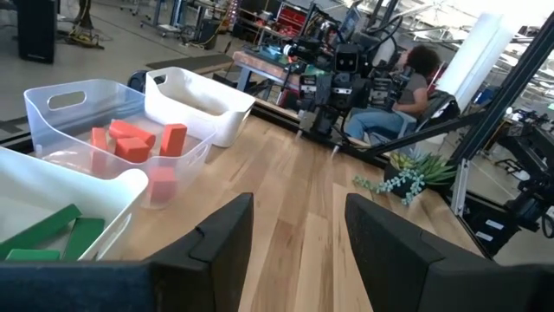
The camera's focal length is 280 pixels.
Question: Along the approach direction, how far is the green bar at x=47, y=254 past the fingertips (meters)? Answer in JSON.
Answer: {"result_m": 0.078}

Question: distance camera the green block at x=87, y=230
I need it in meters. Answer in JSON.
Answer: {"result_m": 0.261}

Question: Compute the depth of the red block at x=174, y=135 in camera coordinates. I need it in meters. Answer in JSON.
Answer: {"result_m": 0.405}

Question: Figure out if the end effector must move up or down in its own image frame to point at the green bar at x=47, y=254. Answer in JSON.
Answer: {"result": "down"}

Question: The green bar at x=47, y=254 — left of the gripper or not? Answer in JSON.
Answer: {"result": true}

